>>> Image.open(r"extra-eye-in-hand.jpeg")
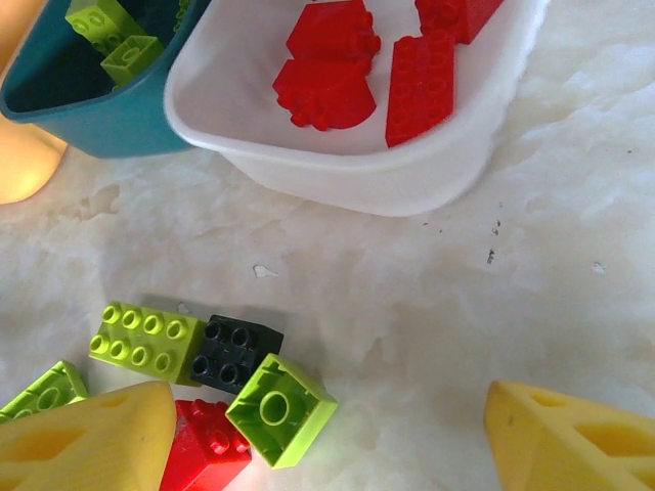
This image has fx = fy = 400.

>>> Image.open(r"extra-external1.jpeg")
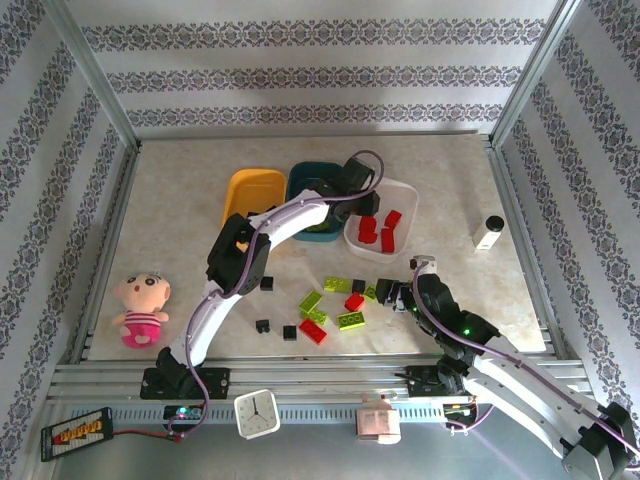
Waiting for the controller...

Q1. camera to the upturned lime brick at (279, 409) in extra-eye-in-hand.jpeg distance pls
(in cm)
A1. 16.4

